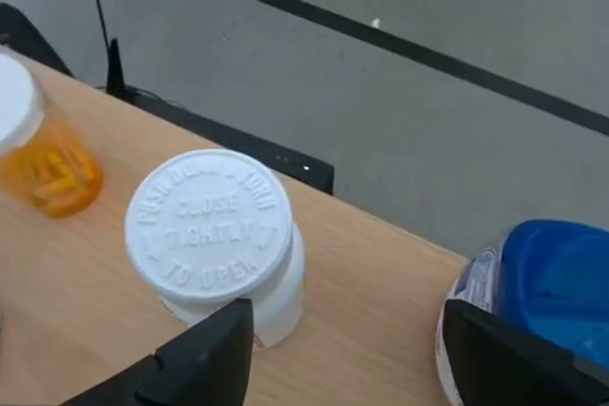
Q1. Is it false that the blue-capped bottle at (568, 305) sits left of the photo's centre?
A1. Yes.

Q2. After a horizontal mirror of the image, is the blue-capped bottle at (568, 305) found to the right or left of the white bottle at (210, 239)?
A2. Left.

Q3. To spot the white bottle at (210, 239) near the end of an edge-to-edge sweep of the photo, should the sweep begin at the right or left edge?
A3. Right.

